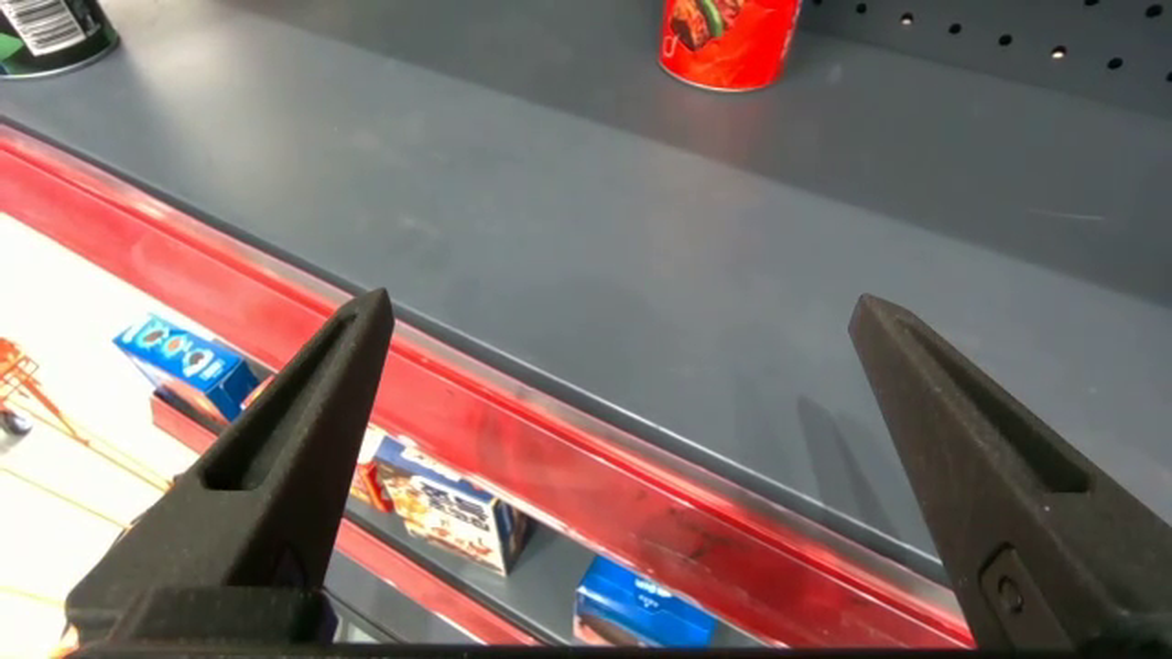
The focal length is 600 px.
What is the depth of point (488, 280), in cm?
20.1
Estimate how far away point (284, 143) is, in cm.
24.1
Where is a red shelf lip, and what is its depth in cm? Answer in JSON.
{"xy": [788, 579], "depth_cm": 15.5}
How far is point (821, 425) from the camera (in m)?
0.170
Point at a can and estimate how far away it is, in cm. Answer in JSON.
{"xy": [726, 37], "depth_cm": 27.4}
